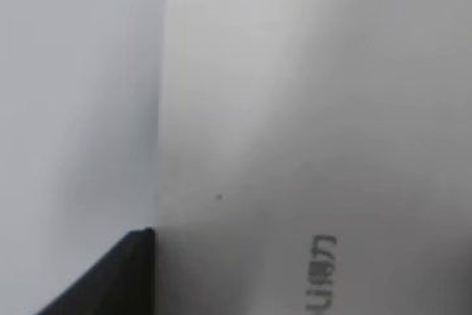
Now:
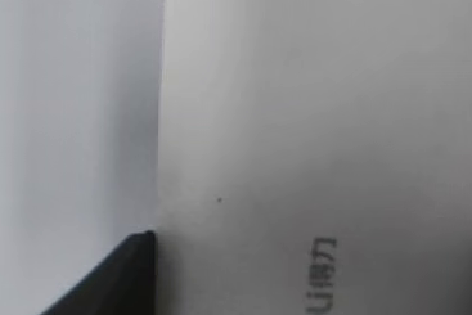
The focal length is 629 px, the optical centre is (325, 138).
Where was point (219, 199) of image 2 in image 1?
moved
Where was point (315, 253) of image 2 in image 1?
moved
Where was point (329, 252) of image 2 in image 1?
moved
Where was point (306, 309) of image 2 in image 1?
moved
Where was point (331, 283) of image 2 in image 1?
moved
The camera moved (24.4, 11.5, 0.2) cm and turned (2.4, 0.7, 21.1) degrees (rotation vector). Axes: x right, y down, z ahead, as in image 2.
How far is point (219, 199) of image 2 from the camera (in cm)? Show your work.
Same point in image 1: it moved, so can't triangulate
Estimated depth: about 10.8 cm
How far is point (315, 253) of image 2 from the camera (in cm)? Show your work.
Same point in image 1: it moved, so can't triangulate
Estimated depth: about 10.7 cm
